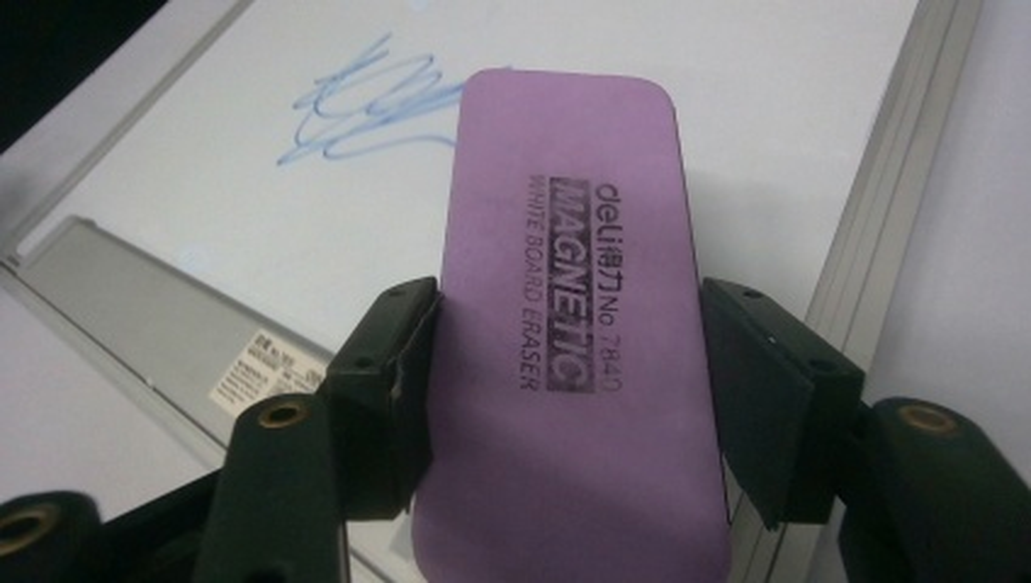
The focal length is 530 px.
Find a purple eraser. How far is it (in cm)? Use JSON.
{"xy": [570, 494], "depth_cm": 7.6}
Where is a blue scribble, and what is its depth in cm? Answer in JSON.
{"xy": [339, 127], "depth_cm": 26.9}
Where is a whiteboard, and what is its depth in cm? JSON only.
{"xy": [273, 180], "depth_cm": 26.6}
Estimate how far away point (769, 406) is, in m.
0.071
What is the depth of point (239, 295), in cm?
23.1
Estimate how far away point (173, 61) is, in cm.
41.4
